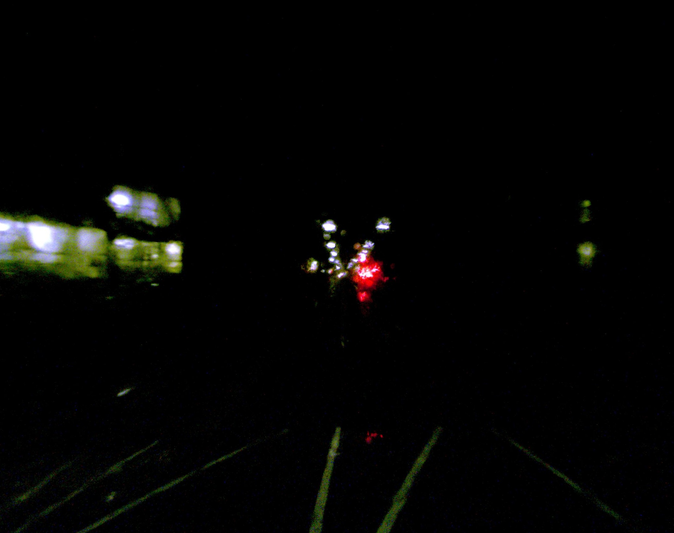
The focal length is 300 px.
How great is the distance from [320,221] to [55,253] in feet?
54.9

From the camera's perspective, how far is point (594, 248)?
75.9 feet

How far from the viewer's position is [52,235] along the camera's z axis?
701 inches

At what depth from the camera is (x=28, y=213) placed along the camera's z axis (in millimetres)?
13636

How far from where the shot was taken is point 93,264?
16.3 meters

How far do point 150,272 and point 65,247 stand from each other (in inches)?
207

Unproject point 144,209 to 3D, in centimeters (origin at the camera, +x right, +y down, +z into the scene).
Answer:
(-1395, -404, 2200)

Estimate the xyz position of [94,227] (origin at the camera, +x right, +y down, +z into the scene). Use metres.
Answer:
(-12.64, -2.02, 15.86)

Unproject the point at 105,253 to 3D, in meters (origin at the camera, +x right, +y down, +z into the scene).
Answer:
(-12.57, -0.66, 16.42)

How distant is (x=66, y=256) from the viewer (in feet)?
48.6

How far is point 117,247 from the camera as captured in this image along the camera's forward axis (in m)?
16.8

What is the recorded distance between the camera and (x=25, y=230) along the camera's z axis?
16.2 m

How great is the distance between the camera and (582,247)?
24.6 m

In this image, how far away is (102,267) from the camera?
1618 cm

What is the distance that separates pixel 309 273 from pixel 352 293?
34.1 meters
